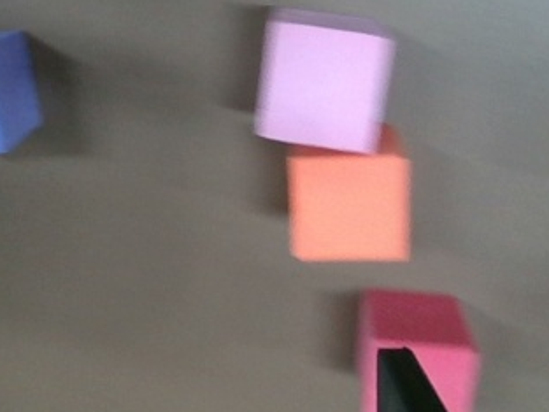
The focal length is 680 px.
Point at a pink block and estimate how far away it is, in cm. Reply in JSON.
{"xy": [327, 63], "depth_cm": 34.6}
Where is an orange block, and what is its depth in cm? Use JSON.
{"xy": [349, 197], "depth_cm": 36.1}
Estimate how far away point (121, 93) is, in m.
0.425
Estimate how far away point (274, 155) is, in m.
0.425
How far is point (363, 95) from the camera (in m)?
0.347
